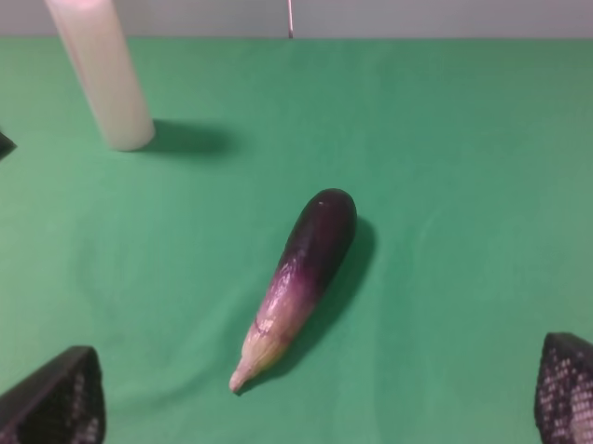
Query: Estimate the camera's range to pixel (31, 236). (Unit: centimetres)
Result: It's 47.3cm away.
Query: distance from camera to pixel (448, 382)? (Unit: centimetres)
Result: 39.5cm.
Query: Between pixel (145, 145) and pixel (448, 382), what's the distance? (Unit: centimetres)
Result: Around 35.4cm, point to point.
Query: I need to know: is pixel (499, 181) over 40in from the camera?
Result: no
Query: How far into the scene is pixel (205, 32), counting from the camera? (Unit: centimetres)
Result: 68.7cm, roughly.
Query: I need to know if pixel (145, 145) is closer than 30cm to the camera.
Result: no
